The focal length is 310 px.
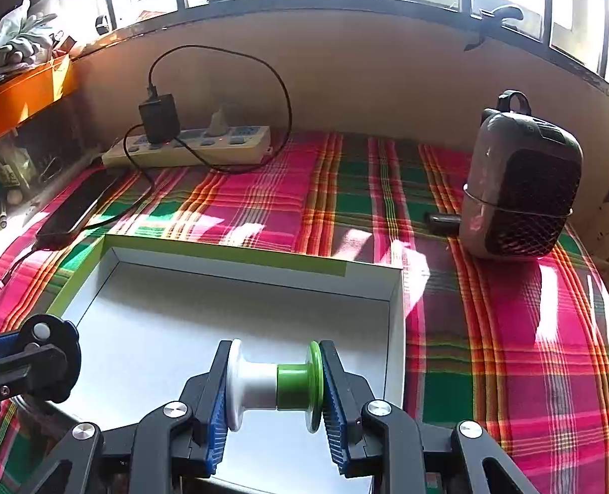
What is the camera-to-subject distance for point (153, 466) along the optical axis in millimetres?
49

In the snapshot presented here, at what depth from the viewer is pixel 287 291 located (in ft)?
0.735

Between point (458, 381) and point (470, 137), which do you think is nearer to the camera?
point (458, 381)

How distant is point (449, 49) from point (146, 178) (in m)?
0.458

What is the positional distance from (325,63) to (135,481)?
470 millimetres

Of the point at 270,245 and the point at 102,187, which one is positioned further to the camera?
the point at 102,187

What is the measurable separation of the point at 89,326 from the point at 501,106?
15.55 inches

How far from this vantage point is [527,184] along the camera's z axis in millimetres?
192

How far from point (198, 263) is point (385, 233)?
0.166m

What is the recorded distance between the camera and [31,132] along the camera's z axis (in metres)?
0.340

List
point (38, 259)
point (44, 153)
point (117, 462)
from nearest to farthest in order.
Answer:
point (117, 462), point (38, 259), point (44, 153)

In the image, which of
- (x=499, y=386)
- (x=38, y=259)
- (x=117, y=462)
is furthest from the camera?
(x=38, y=259)

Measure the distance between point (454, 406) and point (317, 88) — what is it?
0.426 metres

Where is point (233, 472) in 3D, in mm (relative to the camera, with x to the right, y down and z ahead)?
(-36, 122, 132)

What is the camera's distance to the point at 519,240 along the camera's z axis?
222mm

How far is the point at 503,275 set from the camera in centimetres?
24.1

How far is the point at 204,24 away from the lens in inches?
14.13

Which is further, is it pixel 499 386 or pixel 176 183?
pixel 176 183

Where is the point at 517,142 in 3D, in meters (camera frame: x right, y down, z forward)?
(0.158, -0.080, 0.179)

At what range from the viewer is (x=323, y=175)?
357 mm

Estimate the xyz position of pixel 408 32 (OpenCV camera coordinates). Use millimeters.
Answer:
(149, -295, 331)

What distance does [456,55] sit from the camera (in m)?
0.335

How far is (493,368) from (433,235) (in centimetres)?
13.9
